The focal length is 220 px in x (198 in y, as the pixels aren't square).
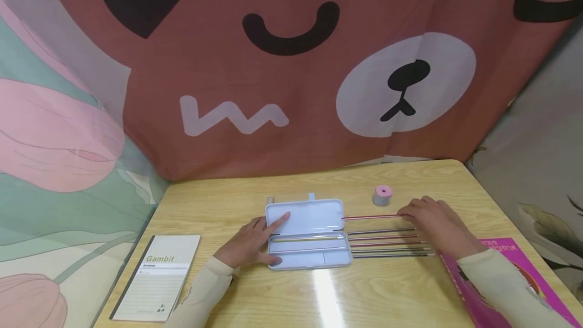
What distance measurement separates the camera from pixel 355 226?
0.581m

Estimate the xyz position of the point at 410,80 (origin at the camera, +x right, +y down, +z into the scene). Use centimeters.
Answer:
(28.5, -21.9, 50.4)

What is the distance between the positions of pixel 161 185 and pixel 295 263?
0.530m

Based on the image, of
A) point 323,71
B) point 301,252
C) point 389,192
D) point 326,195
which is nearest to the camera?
point 323,71

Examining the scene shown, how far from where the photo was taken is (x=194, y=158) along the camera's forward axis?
2.232 feet

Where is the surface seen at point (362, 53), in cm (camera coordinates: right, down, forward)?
(15.4, -25.8, 45.3)

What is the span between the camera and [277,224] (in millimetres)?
552

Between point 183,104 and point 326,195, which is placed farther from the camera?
point 326,195

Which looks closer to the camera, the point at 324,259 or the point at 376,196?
the point at 324,259

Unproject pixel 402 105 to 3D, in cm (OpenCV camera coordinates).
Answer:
(29.6, -17.2, 56.5)

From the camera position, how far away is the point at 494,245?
49.5cm

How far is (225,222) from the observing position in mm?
633

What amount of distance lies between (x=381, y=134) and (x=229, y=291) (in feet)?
1.952

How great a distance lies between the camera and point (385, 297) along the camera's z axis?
1.496ft

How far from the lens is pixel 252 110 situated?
0.555 metres

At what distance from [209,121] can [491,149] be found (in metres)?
0.799

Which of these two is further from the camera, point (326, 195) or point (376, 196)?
point (326, 195)

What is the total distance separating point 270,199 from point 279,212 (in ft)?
0.313

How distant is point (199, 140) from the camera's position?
0.630 meters

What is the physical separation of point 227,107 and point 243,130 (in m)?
0.081

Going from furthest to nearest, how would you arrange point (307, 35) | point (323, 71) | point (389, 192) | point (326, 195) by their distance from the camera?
1. point (326, 195)
2. point (389, 192)
3. point (323, 71)
4. point (307, 35)

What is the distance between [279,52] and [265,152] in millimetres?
313

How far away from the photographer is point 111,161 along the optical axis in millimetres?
550
